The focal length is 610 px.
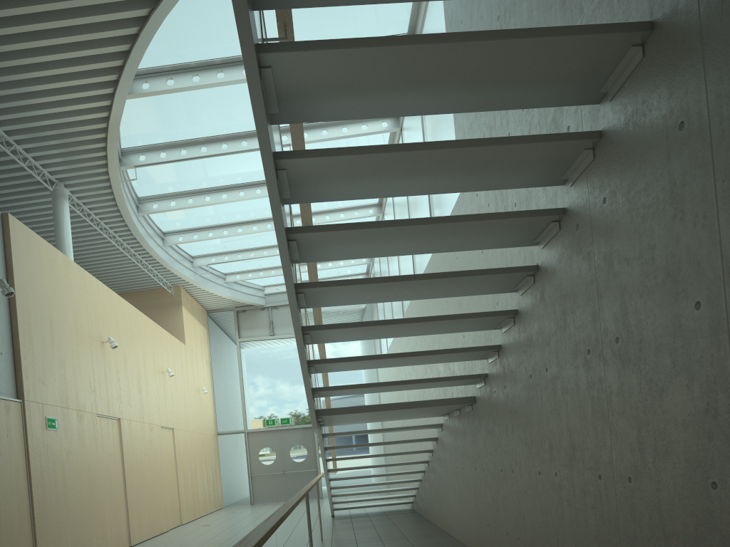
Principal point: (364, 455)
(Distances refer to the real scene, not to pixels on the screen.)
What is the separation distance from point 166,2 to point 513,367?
4.57 meters

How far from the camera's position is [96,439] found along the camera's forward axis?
852 cm

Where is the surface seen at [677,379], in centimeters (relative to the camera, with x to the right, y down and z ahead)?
(122, -29, 236)

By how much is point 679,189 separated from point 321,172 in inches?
61.5

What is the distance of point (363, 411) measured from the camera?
18.7ft

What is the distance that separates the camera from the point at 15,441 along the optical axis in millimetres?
6413

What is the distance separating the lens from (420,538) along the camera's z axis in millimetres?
7644

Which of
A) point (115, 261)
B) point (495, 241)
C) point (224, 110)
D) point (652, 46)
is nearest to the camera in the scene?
point (652, 46)

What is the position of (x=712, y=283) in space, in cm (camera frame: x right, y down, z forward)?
(120, -59, 210)

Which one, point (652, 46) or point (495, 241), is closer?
point (652, 46)

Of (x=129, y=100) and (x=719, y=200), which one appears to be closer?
(x=719, y=200)

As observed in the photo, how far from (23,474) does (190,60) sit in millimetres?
5121

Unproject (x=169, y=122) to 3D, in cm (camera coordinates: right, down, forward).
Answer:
(-268, -454, 828)

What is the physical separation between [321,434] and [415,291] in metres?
3.54

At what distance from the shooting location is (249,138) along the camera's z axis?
8.94 metres

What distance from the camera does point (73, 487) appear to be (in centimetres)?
763

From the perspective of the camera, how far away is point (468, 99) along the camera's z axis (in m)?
2.66

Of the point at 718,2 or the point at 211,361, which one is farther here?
the point at 211,361

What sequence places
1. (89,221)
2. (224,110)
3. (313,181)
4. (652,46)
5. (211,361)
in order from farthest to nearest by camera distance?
(211,361) > (89,221) > (224,110) > (313,181) > (652,46)

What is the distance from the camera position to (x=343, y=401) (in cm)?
1750

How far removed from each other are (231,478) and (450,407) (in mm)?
12279

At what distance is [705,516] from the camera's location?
2259 mm

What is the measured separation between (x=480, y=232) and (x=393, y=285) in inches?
24.6
